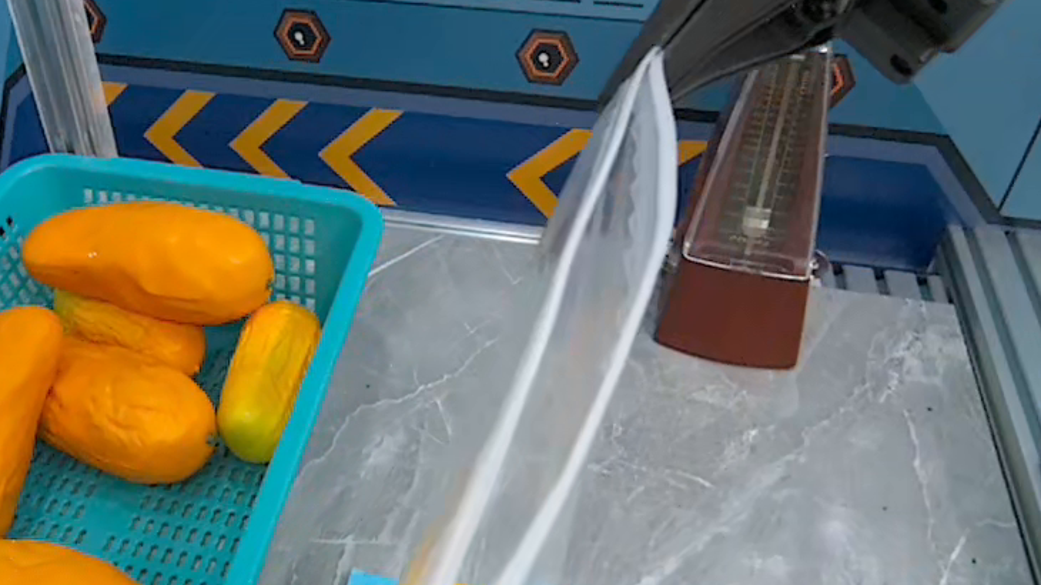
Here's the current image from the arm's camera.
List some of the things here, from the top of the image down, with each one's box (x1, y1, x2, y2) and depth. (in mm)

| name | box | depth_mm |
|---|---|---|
| orange papaya | [23, 201, 275, 327] | 579 |
| orange papaya | [53, 291, 207, 375] | 611 |
| orange papaya | [40, 341, 217, 485] | 546 |

